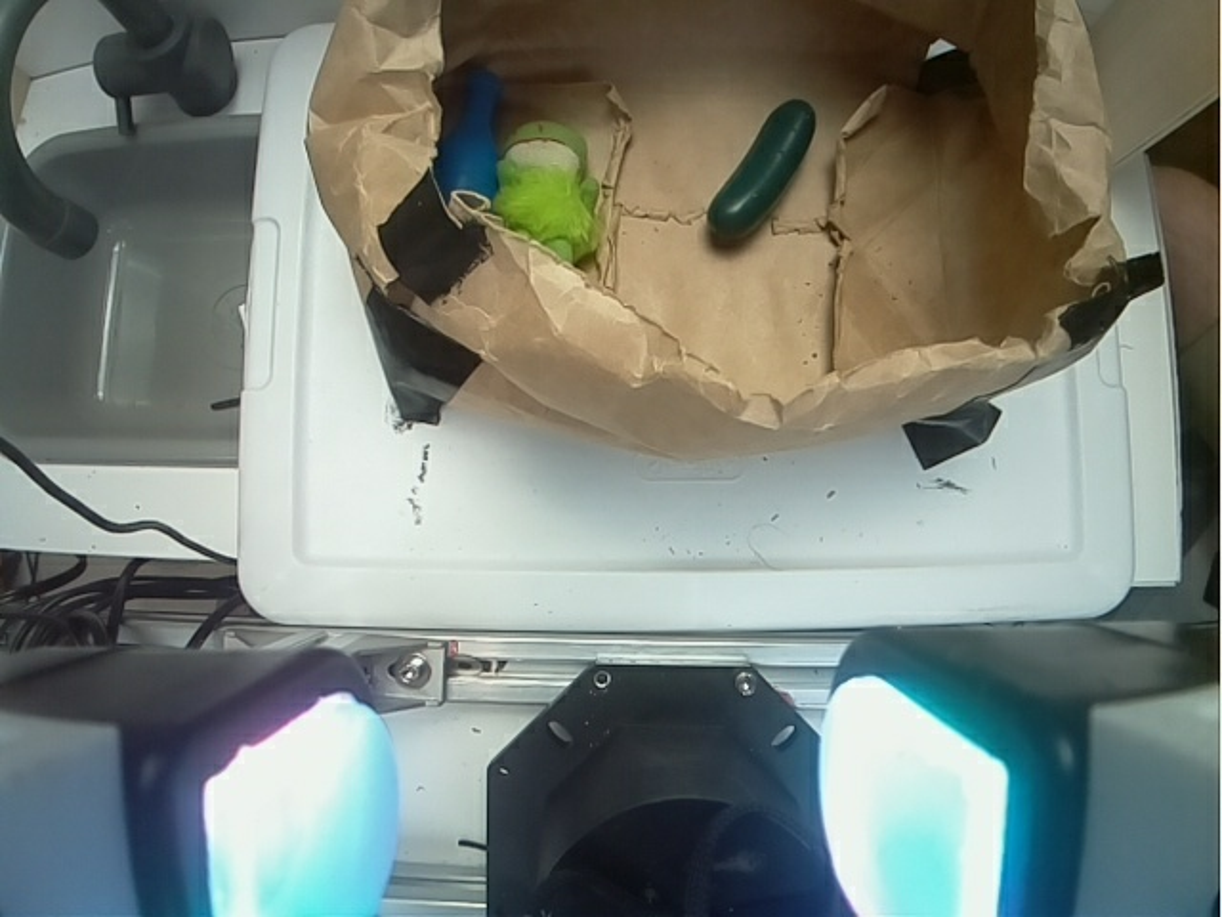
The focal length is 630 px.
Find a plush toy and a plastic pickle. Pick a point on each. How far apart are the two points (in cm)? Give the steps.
Plush toy: pixel (545, 191), depth ~ 25.2 cm
Plastic pickle: pixel (762, 170), depth ~ 26.5 cm
Offset in the image plane ~ 9.4 cm
Depth offset = 26.5 - 25.2 = 1.3 cm
Straight-line distance = sqrt(offset in the image plane**2 + depth offset**2) = sqrt(9.4**2 + 1.3**2) = 9.5 cm
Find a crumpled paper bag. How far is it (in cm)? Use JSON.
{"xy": [631, 365], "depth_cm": 15.7}
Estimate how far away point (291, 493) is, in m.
0.280
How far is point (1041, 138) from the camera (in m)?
0.184
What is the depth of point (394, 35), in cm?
18.3
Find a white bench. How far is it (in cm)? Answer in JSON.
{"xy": [669, 537], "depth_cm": 27.5}
